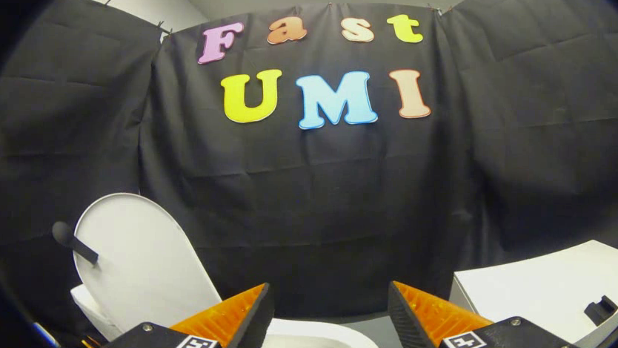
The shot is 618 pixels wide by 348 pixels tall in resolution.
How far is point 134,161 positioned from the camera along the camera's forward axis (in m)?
1.090

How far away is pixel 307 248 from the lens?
104.4cm

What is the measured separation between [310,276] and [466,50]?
1.534 m

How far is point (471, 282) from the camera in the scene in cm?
31.8

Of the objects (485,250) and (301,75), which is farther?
(301,75)

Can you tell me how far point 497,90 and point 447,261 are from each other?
3.165 feet

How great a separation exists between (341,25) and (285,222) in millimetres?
1290

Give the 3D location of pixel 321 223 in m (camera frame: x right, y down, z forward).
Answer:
(0.055, 0.250, 1.046)

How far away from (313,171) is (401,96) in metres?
0.597

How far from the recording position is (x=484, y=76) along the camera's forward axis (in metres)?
0.815

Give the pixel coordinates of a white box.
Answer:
(550, 294)

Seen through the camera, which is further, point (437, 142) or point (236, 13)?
point (236, 13)

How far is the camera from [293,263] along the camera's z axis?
1047mm

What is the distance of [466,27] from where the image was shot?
34.31 inches

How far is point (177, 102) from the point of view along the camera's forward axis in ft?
3.872

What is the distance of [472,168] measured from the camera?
94.7cm

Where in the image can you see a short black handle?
[73,242]

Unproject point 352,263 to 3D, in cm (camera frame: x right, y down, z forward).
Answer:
(19.2, 46.7, 102.9)
